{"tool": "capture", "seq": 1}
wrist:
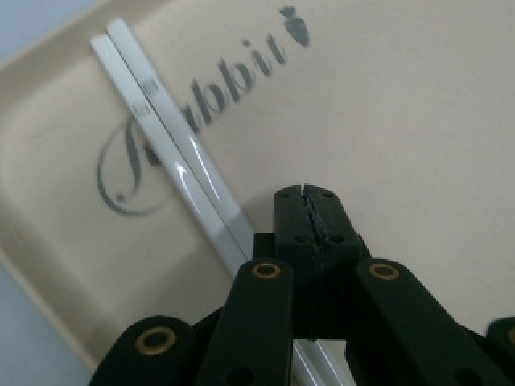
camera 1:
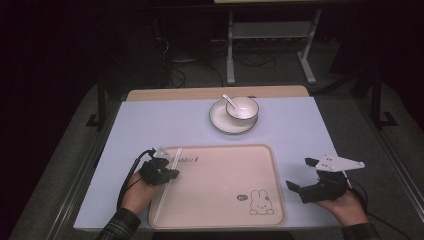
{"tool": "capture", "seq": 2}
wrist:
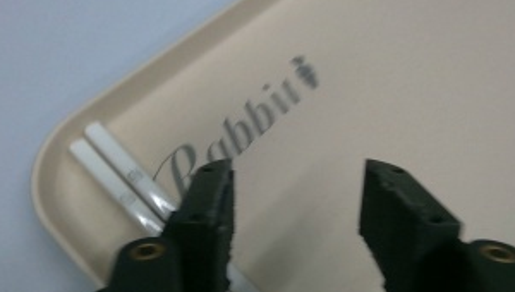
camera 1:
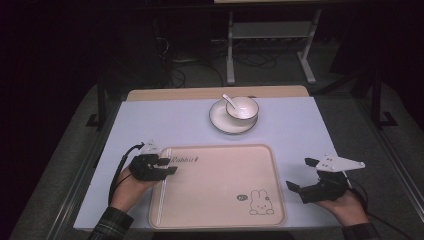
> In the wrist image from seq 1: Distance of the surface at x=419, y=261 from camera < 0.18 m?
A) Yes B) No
A) Yes
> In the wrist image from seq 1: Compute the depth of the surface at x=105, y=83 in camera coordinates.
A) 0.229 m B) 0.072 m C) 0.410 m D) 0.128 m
D) 0.128 m
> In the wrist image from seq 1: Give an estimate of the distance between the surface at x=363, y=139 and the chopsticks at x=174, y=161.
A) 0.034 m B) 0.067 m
B) 0.067 m
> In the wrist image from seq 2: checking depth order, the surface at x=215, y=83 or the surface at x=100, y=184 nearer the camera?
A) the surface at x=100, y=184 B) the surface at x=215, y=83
A) the surface at x=100, y=184
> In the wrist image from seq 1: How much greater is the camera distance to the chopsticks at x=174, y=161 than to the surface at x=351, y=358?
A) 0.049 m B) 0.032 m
A) 0.049 m
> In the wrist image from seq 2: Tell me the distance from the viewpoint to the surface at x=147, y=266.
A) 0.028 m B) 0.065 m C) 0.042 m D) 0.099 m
B) 0.065 m
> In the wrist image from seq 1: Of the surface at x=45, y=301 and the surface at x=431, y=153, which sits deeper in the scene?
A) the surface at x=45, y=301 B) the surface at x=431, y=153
B) the surface at x=431, y=153
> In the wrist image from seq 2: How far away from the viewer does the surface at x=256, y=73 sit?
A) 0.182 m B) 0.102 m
A) 0.182 m
